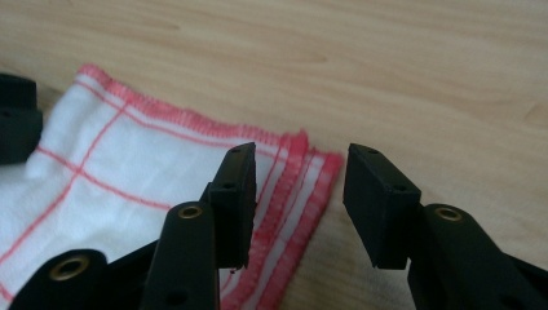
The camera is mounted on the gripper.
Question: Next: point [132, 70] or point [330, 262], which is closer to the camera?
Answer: Point [330, 262] is in front.

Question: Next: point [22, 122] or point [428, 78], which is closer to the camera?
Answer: Point [22, 122] is in front.

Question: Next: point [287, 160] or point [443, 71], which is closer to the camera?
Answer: Point [287, 160] is in front.

